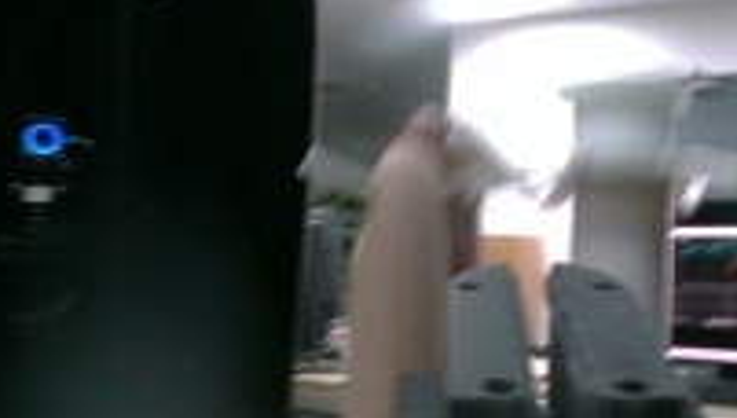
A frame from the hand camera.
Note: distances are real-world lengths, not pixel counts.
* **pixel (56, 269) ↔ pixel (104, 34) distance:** 0.45 meters
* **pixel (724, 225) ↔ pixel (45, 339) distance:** 1.35 meters
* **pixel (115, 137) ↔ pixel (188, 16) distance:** 0.26 meters
